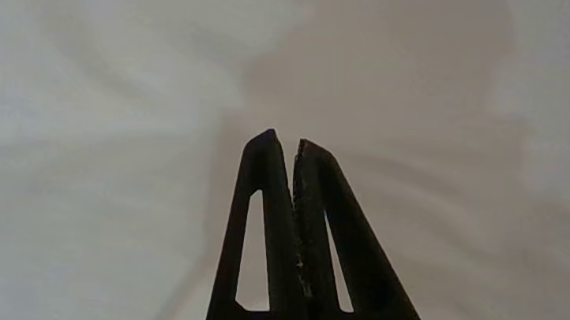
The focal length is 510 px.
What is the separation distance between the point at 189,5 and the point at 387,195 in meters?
0.13

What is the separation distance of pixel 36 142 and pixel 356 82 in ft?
0.52

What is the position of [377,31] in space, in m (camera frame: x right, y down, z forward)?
(0.043, -0.060, 0.242)

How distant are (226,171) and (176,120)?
0.04 meters

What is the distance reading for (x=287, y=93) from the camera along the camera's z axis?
240mm

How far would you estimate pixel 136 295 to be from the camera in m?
0.22

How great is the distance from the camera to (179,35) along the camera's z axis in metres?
0.25

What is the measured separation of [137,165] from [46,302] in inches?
2.99

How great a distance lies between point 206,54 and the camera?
9.70 inches

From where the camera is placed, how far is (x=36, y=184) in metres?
0.24

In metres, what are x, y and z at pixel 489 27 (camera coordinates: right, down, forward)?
(0.092, -0.060, 0.238)

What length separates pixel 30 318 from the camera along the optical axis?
0.735 feet

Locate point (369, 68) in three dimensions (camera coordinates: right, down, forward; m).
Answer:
(0.038, -0.042, 0.239)

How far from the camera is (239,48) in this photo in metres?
0.25

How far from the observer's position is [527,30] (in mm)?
236

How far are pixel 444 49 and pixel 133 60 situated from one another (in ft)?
0.48

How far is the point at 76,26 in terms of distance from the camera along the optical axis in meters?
0.26

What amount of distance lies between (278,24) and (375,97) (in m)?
0.06
